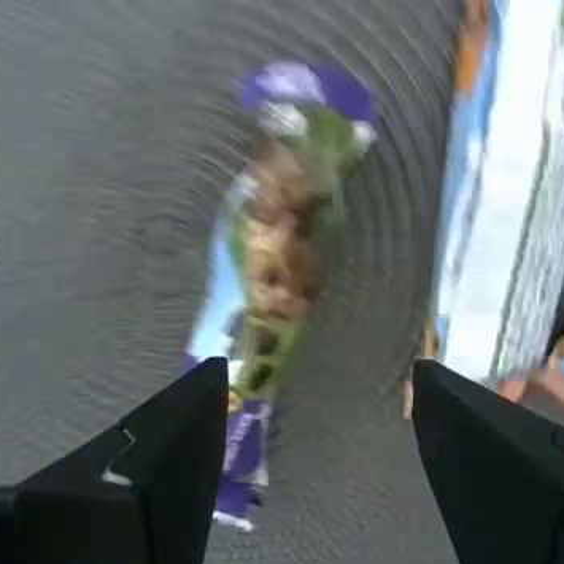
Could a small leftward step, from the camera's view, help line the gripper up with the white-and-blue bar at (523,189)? No.
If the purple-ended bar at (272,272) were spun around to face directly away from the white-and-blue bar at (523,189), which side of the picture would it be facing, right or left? Left.
